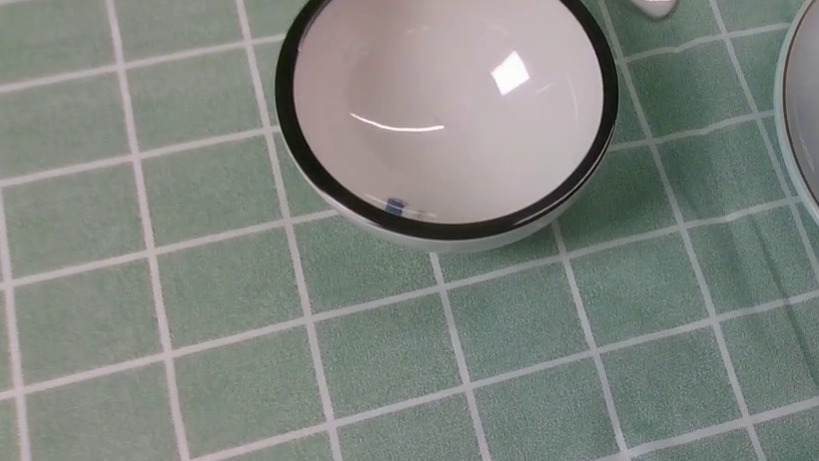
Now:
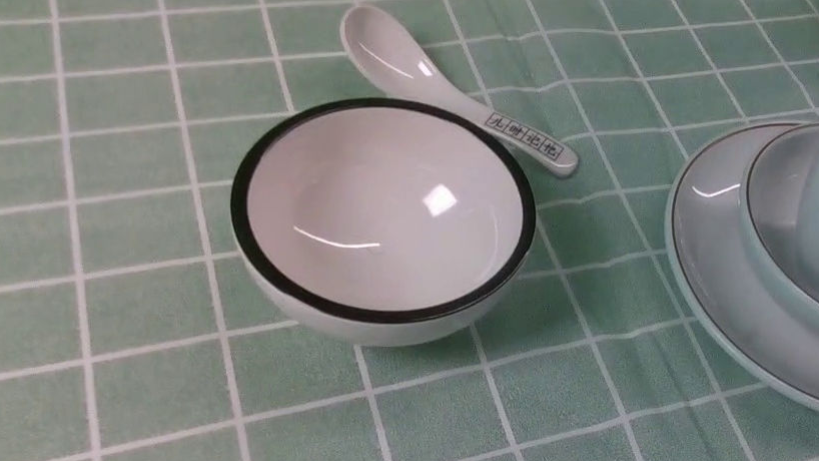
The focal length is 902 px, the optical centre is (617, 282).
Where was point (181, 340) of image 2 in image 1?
[245, 228]
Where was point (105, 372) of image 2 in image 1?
[170, 265]
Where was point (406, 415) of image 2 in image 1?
[480, 314]
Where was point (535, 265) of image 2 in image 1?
[622, 135]
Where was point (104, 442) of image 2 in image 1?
[174, 343]
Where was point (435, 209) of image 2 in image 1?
[504, 87]
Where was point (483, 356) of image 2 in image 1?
[562, 245]
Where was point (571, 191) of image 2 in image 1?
[667, 37]
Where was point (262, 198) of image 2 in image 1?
[310, 82]
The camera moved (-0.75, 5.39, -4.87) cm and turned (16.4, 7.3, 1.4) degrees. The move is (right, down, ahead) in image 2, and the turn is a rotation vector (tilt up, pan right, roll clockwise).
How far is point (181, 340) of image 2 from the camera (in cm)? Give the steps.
Same point in image 1: (245, 228)
Lens distortion: small
Without the rotation = (245, 228) rotated by (-16.4, -7.3, -1.4) degrees = (91, 507)
Shift in y = 507 - 340 = 167 px
Pixels from centre = 507 - 282 = 225 px
Depth = (focal length · move down - pixels from centre · move ahead) / shift = (902 · 5.39 - 225 · (-4.87)) / 167 = (4861.78 - (-1095.75)) / 167 = 5957.53 / 167 = 35.7 cm
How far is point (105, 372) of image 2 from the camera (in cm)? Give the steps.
Same point in image 1: (170, 265)
Lens distortion: small
Without the rotation = (170, 265) rotated by (-16.4, -7.3, -1.4) degrees = (-3, 553)
Shift in y = 553 - 372 = 181 px
Pixels from centre = 553 - 282 = 271 px
Depth = (focal length · move down - pixels from centre · move ahead) / shift = (902 · 5.39 - 271 · (-4.87)) / 181 = (4861.78 - (-1319.77)) / 181 = 6181.55 / 181 = 34.2 cm
